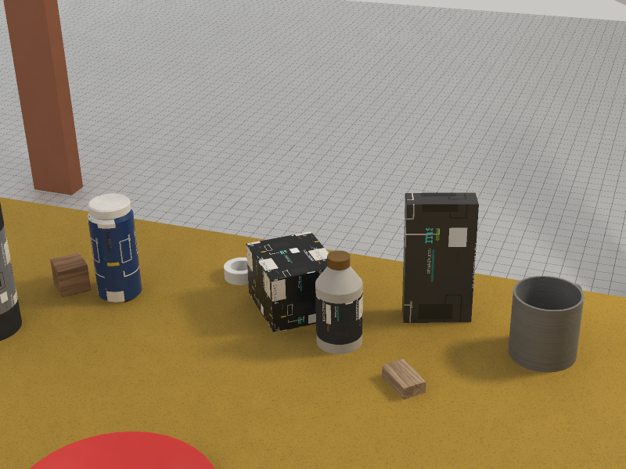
Prompt: What depth would a depth sensor at the camera report for the mug @ (542, 328) (m)?
Response: 1.24 metres.

Prompt: Depth of the box @ (439, 256) from the viewer (m)?
Response: 1.32 metres.

Prompt: Estimate depth: the point at (276, 230). Measure in m.
Response: 3.26 metres.

Prompt: how far is the box @ (439, 256) from the mug @ (542, 328) in real life
Measure in m.
Response: 0.17 metres.

Prompt: How much farther than the point at (362, 271) is the point at (391, 120) from the camera (m)?
Response: 2.63 metres.

